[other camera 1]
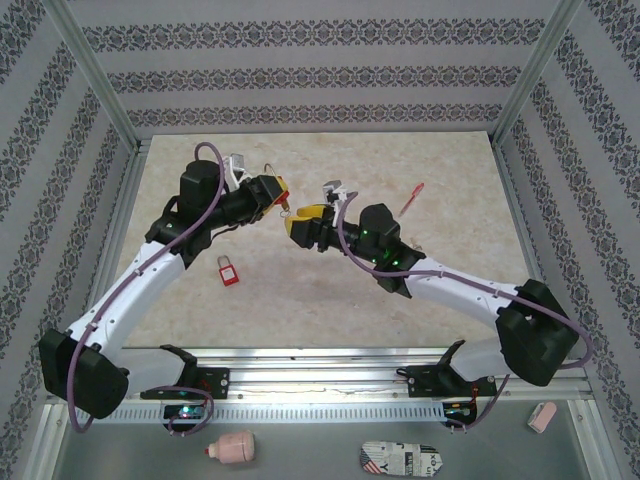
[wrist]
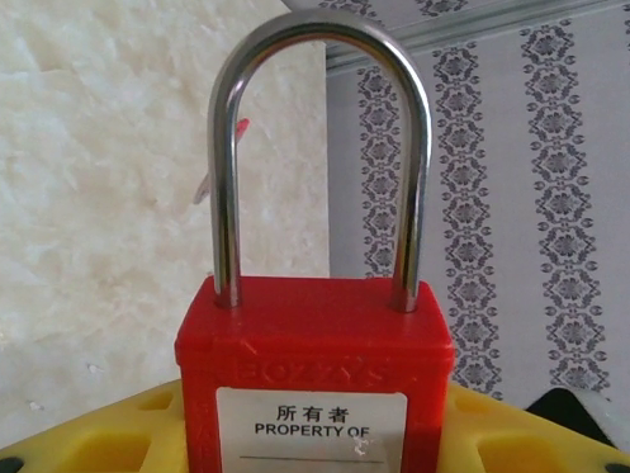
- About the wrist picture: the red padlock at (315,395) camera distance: 7.1 cm.
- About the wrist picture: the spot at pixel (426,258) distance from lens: 78.5 cm.
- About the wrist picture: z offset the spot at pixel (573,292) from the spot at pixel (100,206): 28.3 cm.
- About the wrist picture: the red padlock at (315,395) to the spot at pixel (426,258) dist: 73.5 cm.
